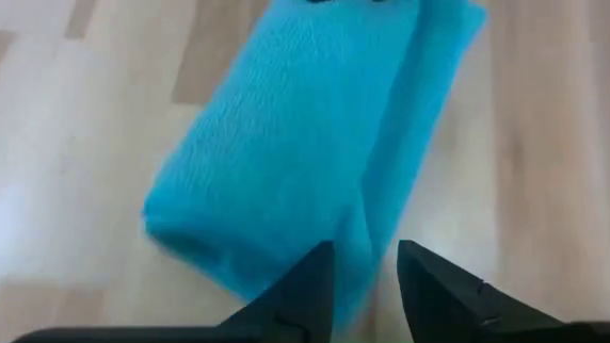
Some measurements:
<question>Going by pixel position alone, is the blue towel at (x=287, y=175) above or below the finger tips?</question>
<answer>above</answer>
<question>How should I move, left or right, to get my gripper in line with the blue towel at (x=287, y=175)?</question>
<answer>left</answer>
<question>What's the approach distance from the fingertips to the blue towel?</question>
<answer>0.7 inches</answer>
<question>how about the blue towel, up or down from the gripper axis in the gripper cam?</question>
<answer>up</answer>
